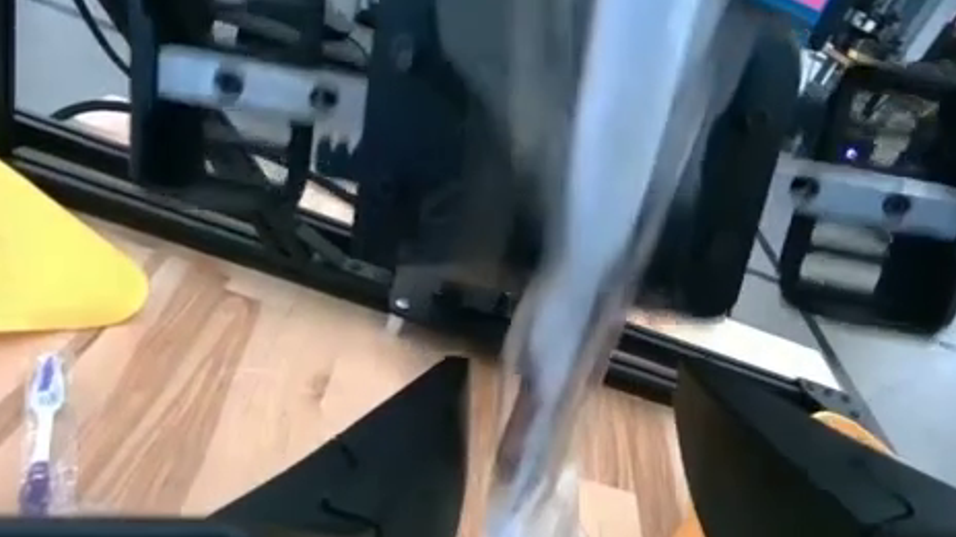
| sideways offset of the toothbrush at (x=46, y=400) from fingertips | left: 25.1 cm |
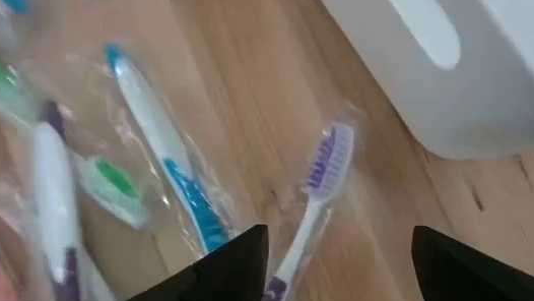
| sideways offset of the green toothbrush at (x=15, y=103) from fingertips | left: 13.7 cm |
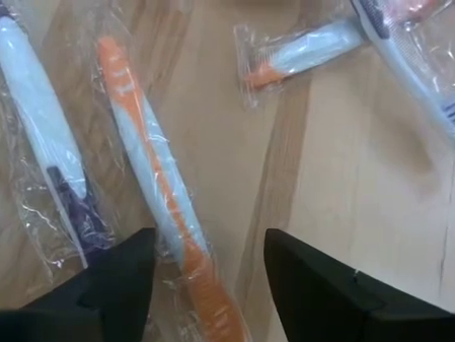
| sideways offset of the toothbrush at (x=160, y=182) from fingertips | left: 1.8 cm |
